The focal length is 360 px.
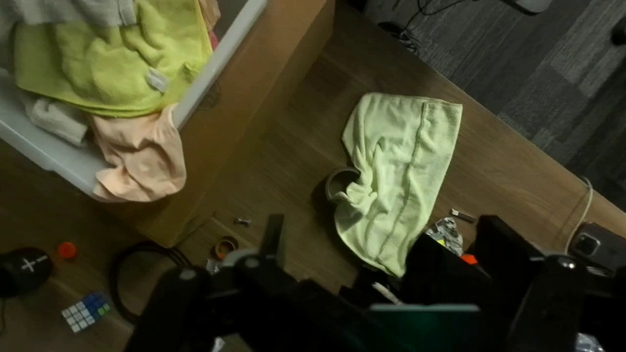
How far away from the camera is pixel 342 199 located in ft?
2.44

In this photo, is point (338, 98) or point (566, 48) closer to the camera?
point (338, 98)

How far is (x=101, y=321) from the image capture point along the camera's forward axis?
0.85 m

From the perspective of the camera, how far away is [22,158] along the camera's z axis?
2.638 feet

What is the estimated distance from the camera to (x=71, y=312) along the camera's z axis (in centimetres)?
82.3

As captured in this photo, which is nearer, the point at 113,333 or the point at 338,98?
the point at 338,98

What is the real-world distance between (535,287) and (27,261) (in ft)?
3.13

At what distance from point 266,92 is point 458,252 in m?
0.56

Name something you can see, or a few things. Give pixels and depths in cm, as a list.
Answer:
- rolled pale cloth (59,120): 45.2 cm
- pale green cloth (400,171): 78.4 cm
- yellow cloth (113,63): 44.1 cm

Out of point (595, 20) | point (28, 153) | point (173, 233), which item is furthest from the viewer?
point (595, 20)

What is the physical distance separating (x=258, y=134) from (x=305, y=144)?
0.16 metres

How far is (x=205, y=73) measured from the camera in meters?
0.42

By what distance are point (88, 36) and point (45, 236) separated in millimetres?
603

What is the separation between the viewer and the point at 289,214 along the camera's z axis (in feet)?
2.63

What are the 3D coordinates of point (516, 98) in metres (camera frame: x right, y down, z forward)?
(0.828, -0.326, 1.470)

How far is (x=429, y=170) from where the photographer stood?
77.9 centimetres

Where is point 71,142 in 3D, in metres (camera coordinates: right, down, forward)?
(-0.312, -0.046, 0.462)

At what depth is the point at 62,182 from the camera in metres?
0.81
